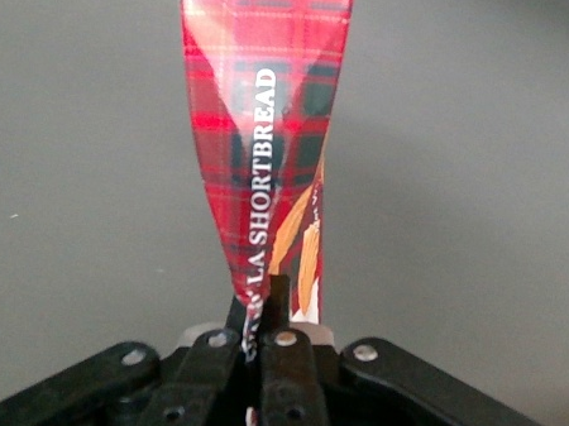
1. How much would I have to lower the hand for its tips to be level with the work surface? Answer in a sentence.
The drop is 44 cm.
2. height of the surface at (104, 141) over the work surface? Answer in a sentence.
It's 0 cm up.
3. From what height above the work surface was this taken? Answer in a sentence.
It's 59 cm up.
